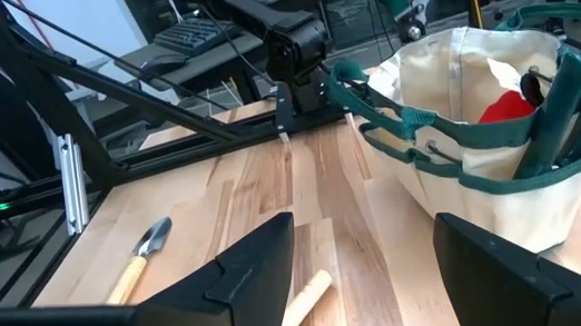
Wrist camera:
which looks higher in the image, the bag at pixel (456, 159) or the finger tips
the bag at pixel (456, 159)
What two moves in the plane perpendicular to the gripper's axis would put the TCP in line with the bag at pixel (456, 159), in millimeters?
right 72 millimeters and down 29 millimeters
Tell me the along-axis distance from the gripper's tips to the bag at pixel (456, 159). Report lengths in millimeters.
137 millimeters
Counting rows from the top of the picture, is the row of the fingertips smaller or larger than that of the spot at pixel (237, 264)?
smaller
